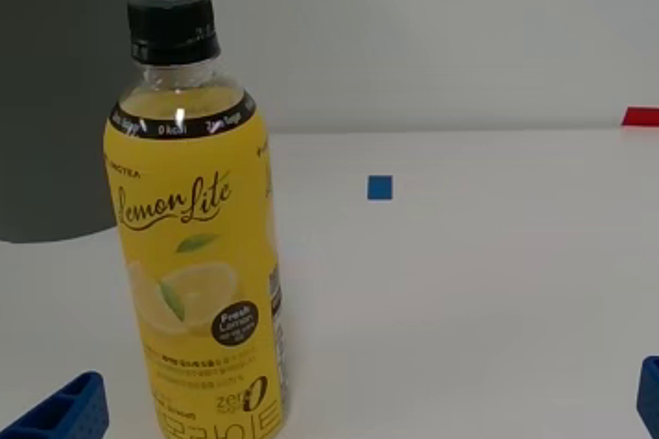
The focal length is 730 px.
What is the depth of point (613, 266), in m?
0.467
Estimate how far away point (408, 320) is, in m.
0.419
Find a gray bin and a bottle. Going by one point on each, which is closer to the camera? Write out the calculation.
Gray bin: at (34, 65), depth ~ 42.8 cm
Bottle: at (200, 268), depth ~ 27.8 cm
Depths: 27.8 < 42.8
Closer to the camera: bottle
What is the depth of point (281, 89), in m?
0.636
